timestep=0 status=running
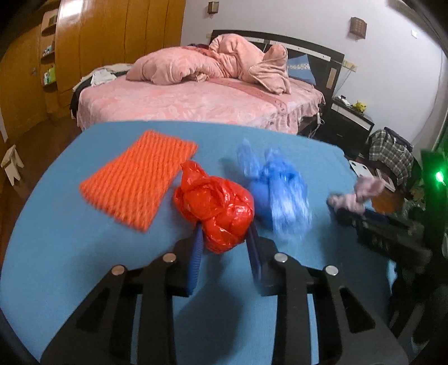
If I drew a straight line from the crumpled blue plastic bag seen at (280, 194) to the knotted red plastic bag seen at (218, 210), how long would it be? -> About 6.7 centimetres
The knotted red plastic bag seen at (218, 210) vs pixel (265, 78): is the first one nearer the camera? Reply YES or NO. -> YES
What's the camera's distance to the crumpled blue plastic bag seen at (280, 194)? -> About 15.1 centimetres
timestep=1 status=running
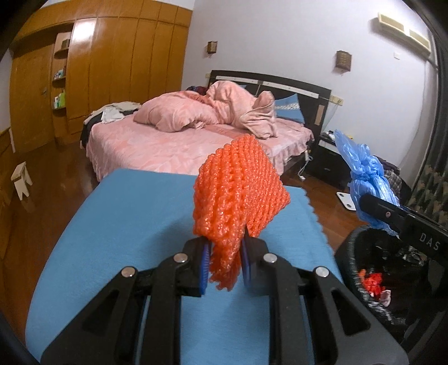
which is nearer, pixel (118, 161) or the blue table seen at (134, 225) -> The blue table seen at (134, 225)
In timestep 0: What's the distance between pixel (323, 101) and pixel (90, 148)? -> About 193.1 centimetres
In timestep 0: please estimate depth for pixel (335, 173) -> About 26.1 centimetres
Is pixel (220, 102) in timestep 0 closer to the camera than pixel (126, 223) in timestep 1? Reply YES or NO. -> NO
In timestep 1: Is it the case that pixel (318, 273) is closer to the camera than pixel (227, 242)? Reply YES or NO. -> YES
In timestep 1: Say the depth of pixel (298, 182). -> About 159.7 centimetres
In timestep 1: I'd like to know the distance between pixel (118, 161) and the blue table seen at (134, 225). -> About 51.0 centimetres
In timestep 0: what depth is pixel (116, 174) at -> About 16.2 centimetres
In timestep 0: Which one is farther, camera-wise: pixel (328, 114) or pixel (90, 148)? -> Pixel (328, 114)
